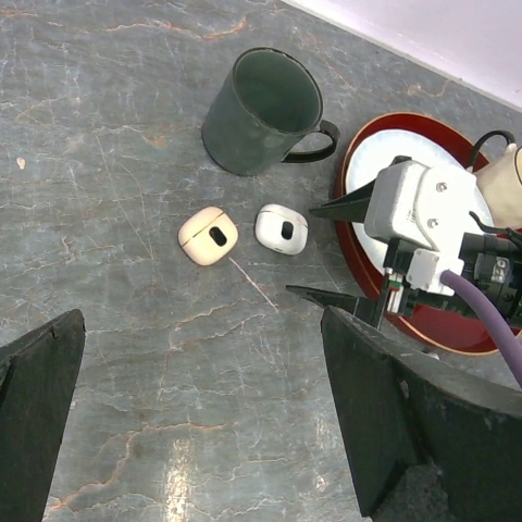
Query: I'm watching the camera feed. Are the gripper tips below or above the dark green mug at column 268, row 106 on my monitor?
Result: below
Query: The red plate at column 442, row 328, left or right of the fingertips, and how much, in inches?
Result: 10 inches to the right
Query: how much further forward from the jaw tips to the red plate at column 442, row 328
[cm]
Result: 16 centimetres
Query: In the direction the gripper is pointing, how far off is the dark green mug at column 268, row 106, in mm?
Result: 318 millimetres
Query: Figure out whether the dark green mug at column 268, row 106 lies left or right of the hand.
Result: right
